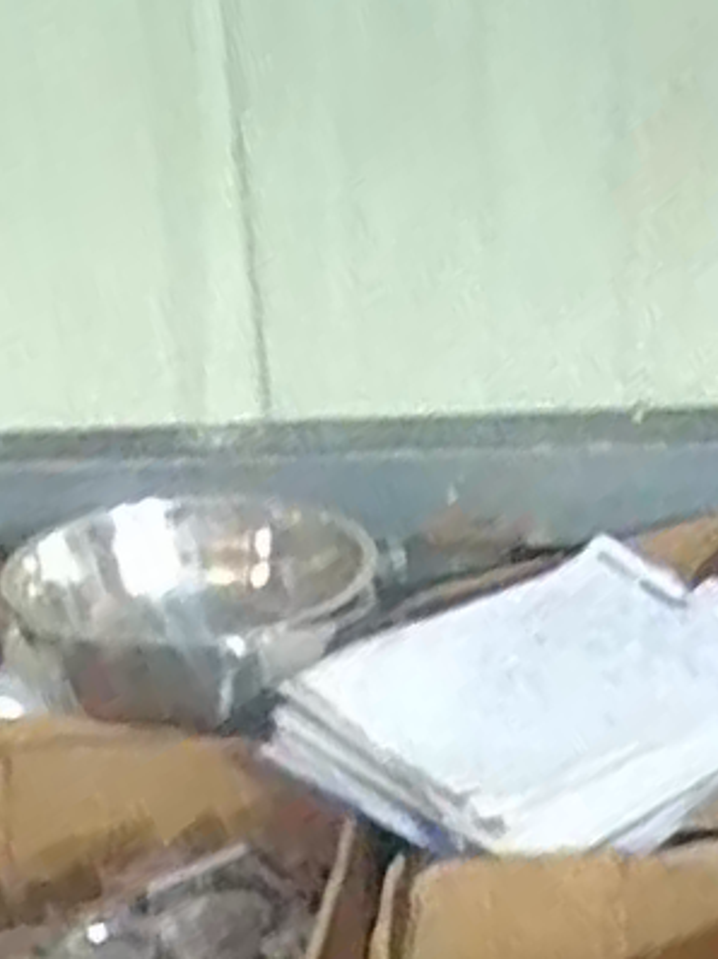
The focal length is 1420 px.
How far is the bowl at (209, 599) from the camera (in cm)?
98.3
